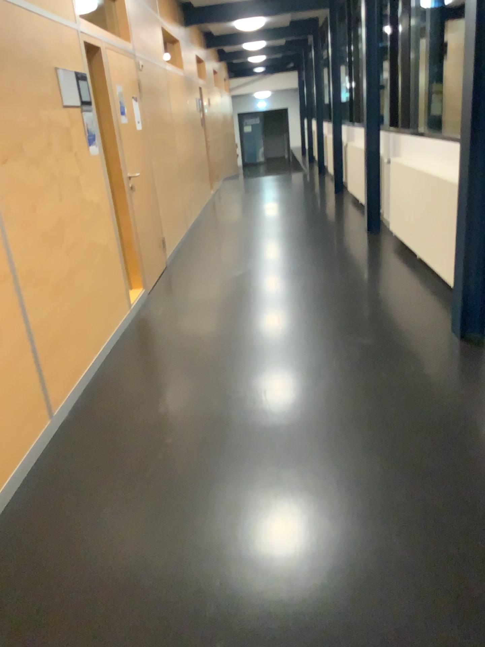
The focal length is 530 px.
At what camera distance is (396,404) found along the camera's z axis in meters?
2.66

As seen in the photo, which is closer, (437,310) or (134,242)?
(437,310)

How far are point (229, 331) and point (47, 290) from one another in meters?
1.39

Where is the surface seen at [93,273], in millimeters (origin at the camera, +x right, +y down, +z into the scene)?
(-967, -284, 3496)

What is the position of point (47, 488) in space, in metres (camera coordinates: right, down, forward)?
(-0.84, 0.74, 2.31)

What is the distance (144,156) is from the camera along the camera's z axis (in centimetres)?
498

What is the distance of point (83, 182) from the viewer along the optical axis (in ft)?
11.2

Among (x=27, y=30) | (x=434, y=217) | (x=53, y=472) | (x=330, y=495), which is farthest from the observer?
(x=434, y=217)

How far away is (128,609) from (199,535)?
360 mm

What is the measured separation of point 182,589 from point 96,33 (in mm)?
3702

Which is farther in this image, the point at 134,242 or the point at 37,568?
the point at 134,242

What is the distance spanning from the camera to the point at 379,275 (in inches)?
183

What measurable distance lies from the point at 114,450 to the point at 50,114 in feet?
6.12

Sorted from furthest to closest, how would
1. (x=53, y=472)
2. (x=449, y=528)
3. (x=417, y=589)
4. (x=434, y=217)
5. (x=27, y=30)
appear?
(x=434, y=217), (x=27, y=30), (x=53, y=472), (x=449, y=528), (x=417, y=589)

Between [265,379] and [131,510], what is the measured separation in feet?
3.85

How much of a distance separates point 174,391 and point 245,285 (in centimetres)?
188

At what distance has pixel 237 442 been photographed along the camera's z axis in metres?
2.50

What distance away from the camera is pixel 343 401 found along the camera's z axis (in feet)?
8.98

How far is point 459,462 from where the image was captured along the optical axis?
2.19 meters

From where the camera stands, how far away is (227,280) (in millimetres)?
4910

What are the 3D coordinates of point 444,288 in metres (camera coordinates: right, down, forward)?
(1.56, -0.22, 4.11)

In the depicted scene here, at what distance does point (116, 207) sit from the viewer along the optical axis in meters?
4.08

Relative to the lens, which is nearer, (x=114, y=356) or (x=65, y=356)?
(x=65, y=356)
